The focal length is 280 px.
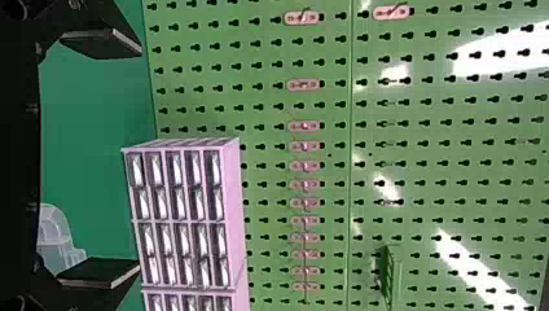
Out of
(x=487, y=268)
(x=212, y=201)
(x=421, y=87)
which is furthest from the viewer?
(x=487, y=268)

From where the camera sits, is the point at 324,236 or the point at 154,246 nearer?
the point at 154,246

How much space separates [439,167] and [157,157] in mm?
659

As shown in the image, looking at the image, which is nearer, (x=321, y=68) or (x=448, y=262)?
(x=321, y=68)

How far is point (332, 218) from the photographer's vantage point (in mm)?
738

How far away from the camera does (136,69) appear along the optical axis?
0.653 metres

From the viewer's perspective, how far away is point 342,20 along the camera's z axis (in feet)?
2.083

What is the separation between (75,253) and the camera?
0.305 metres

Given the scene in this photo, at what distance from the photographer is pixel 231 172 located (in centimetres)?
63.2

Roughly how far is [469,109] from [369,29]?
0.300 meters

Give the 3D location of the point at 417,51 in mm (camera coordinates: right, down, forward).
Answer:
(328, -243, 635)

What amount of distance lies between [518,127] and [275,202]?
60.7cm

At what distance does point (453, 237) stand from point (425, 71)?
1.446ft

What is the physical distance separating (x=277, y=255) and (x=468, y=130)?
575 millimetres

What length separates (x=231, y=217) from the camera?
623mm

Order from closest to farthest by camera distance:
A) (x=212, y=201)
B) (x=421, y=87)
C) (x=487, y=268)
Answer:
(x=212, y=201)
(x=421, y=87)
(x=487, y=268)

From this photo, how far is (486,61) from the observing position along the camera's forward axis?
2.054 feet

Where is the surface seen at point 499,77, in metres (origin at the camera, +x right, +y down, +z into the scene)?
(0.523, -0.186, 0.644)

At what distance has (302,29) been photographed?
0.650 metres

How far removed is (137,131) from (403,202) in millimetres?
678

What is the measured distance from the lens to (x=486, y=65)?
628 millimetres

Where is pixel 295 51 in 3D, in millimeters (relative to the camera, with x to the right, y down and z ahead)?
(52, -251, 661)

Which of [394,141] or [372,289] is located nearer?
[394,141]
